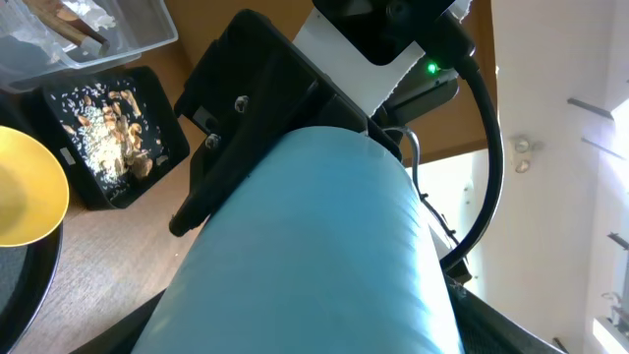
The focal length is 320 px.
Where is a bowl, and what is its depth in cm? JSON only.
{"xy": [33, 182], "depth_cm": 35.2}
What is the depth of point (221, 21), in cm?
79.2
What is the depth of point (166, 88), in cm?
70.9
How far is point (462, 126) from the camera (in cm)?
91.5
